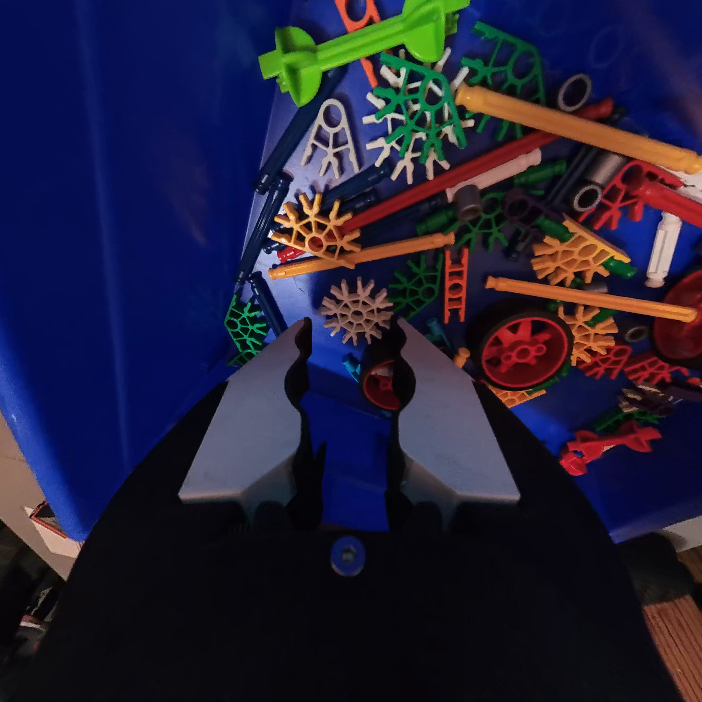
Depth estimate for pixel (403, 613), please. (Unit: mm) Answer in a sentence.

Along the camera's viewing axis, pixel (403, 613) is 43mm out.

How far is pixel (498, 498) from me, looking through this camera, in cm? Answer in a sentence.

The camera is separated from pixel (498, 498) by 6cm.

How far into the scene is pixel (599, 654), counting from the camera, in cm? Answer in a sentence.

The camera sees pixel (599, 654) at a depth of 4cm.

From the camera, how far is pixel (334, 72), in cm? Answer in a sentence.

From the viewpoint of this photo, pixel (334, 72) is 10cm away.

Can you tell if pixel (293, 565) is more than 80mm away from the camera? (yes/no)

No

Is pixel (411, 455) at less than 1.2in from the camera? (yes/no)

No

